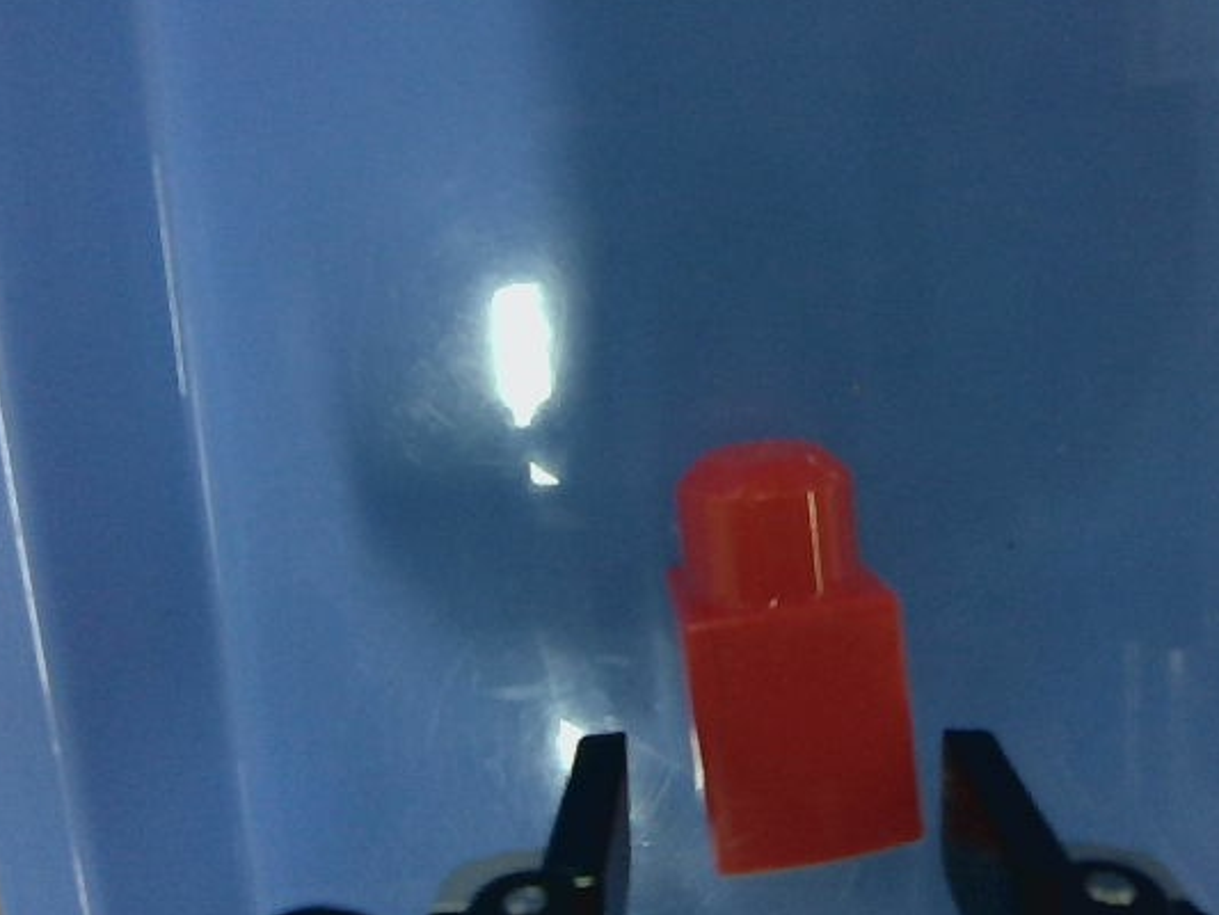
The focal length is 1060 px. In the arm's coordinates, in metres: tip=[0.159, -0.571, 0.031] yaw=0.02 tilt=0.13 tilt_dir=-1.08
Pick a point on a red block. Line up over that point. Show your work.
Red block: pixel (794, 685)
Spot straight below the gripper: (783, 790)
Gap right in the picture ≈ 0.002 m
Gap up in the picture ≈ 0.017 m
Picture right, in the arm's axes = (cos(yaw), sin(yaw)) = (cos(0.02), sin(0.02)) = (1.000, 0.020)
Picture up, in the arm's axes = (-sin(yaw), cos(yaw)) = (-0.020, 1.000)
Move = gap right * picture right + gap up * picture up = 0.002 * (1.000, 0.020) + 0.017 * (-0.020, 1.000) = (0.002, 0.017) m
New position = tip + move = (0.159, -0.571) + (0.002, 0.017) = (0.161, -0.554) m
Distance to move = sqrt(0.002^2 + 0.017^2) = 0.017 m
Already lined up (within 0.02 m)? 0.017 < 0.02, so yes
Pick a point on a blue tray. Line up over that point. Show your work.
Blue tray: pixel (307, 202)
Spot straight below the gripper: (783, 790)
Gap right in the picture ≈ -0.073 m
Gap up in the picture ≈ 0.087 m
Picture right, in the arm's axes = (cos(yaw), sin(yaw)) = (cos(0.02), sin(0.02)) = (1.000, 0.020)
Picture up, in the arm's axes = (-sin(yaw), cos(yaw)) = (-0.020, 1.000)
Move = gap right * picture right + gap up * picture up = -0.073 * (1.000, 0.020) + 0.087 * (-0.020, 1.000) = (-0.075, 0.086) m
New position = tip + move = (0.159, -0.571) + (-0.075, 0.086) = (0.084, -0.485) m
Distance to move = sqrt((-0.075)^2 + 0.086^2) = 0.114 m
Already lined up (within 0.02 m)? 0.114 >= 0.02, so no
